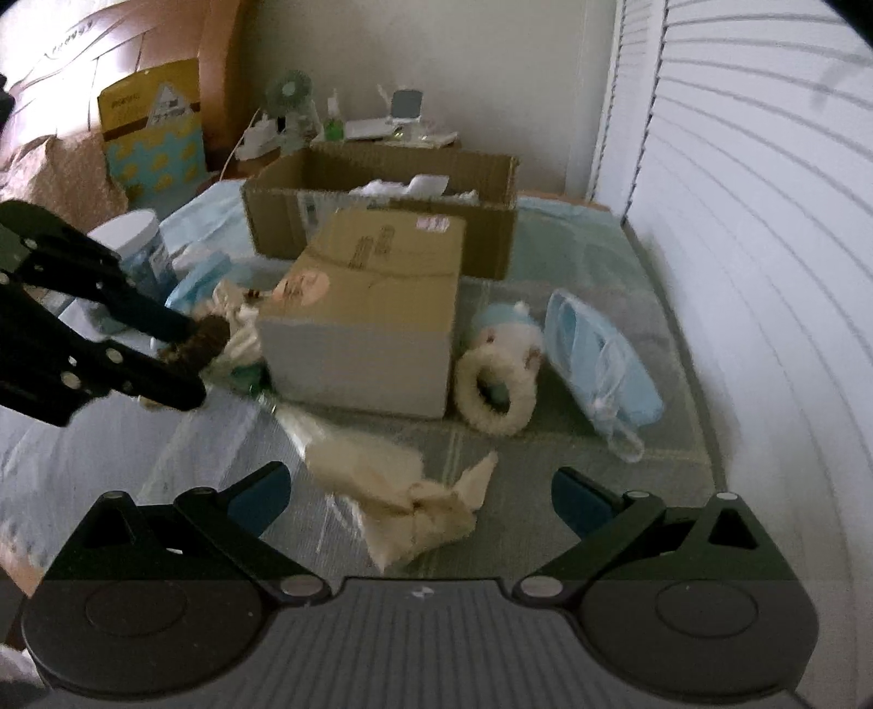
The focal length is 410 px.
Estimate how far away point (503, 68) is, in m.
0.743
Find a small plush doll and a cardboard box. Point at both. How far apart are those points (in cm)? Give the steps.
Small plush doll: at (495, 375), depth ≈ 19.5 cm
Cardboard box: at (356, 326), depth ≈ 17.8 cm
Difference across the image ≈ 6.8 cm
Depth difference = 19.5 − 17.8 = 1.7 cm
Straight-line distance = √(difference across the image² + depth difference²) = √(6.8² + 1.7²) = 7.0 cm
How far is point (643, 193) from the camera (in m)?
0.405
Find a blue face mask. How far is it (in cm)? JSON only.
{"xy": [610, 385], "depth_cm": 18.0}
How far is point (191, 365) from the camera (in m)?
0.160
